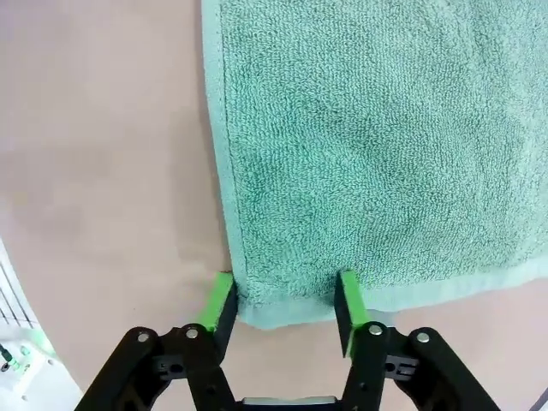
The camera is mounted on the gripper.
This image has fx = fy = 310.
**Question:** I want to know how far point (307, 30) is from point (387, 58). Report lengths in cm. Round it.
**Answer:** 4 centimetres

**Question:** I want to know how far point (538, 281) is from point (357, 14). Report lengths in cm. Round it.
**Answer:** 23 centimetres

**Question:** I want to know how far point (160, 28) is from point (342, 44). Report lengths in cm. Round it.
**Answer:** 7 centimetres

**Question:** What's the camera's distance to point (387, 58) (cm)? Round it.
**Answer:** 11 centimetres

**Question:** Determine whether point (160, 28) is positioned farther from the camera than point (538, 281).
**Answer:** no

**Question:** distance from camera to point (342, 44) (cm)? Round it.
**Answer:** 11 centimetres

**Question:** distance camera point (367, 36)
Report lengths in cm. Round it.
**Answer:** 11 centimetres

